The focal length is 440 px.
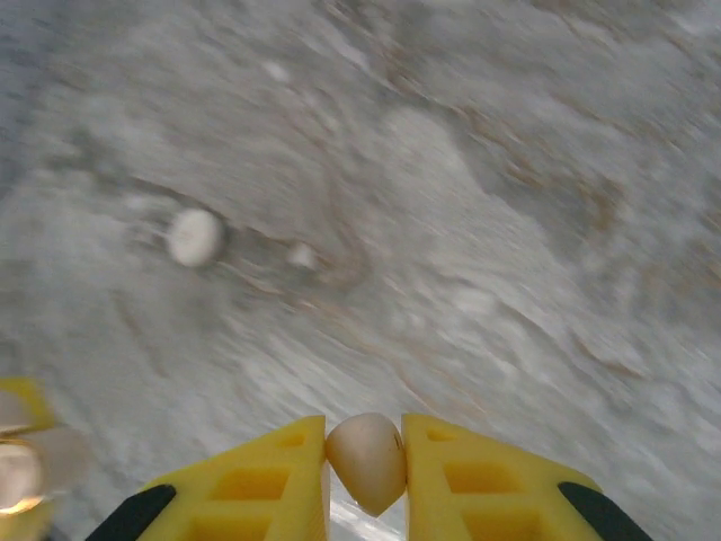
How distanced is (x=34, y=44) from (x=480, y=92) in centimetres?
68.5

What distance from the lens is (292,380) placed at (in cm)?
31.1

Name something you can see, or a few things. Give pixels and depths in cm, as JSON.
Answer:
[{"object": "small pale round blob", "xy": [194, 237], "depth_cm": 36.3}]

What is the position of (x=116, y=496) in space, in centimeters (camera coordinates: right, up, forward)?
(-20.9, -19.2, 37.0)

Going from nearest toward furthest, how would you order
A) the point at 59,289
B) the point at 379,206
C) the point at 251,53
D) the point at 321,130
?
the point at 379,206 → the point at 321,130 → the point at 251,53 → the point at 59,289

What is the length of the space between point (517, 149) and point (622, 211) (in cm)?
7.1

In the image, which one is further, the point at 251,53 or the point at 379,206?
the point at 251,53

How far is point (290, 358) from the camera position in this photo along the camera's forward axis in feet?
1.036

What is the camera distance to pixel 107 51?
1.795 feet

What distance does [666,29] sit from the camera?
243 mm

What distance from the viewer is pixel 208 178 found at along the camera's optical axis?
40.0 cm

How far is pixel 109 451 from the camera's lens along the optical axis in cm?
38.6

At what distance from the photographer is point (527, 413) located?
0.772 ft

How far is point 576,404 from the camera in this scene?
22.5cm

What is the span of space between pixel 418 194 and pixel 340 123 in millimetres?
95

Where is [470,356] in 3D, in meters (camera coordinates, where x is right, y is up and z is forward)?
(0.063, -0.050, 0.256)

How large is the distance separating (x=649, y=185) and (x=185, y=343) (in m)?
0.348

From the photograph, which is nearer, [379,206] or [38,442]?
[38,442]
